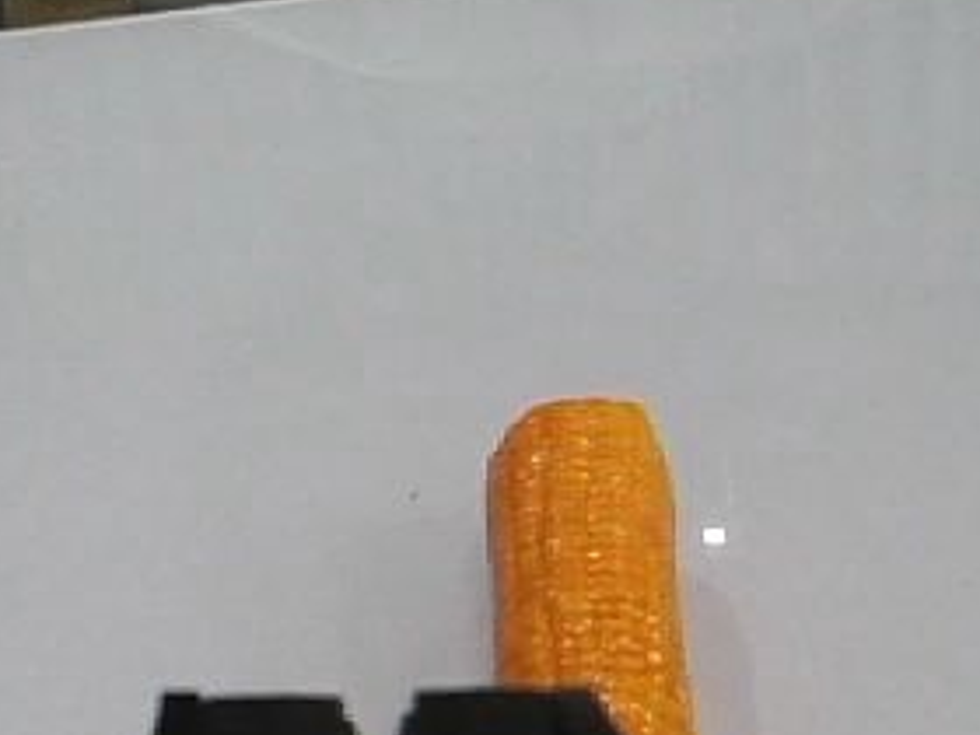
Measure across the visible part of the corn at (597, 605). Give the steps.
Actual size ≈ 4.0 cm
Edge pixels: (493, 615), (685, 597)
Size in pixels = sqrt((685 - 493)^2 + (615 - 597)^2) = 193 px
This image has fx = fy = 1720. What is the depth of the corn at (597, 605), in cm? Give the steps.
Distance from the camera = focal length * actual size / size in pixels = 1720 * 4.0 / 193 = 35.6 cm
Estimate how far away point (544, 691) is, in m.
0.116
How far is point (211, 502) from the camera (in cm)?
47.4
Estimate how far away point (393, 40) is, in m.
0.794
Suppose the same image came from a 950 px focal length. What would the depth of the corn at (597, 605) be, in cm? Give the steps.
Distance from the camera = focal length * actual size / size in pixels = 950 * 4.0 / 193 = 19.7 cm
